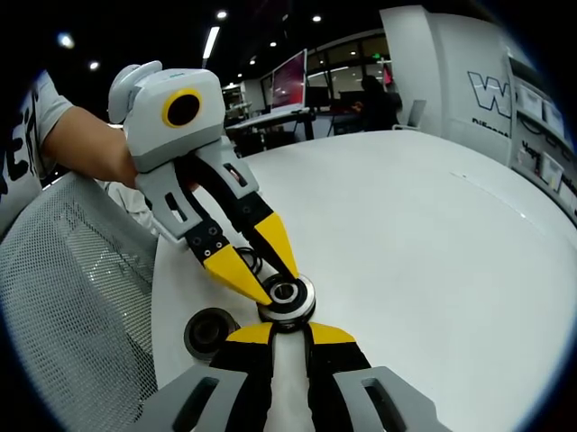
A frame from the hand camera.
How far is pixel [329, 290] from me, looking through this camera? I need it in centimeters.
14.3 cm

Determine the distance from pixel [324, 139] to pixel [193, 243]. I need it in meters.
0.571 m

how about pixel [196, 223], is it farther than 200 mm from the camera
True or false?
False

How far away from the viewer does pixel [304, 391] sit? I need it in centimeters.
8.5 cm

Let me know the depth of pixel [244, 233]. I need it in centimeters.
13.6 cm

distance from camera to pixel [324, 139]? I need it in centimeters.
56.5 cm

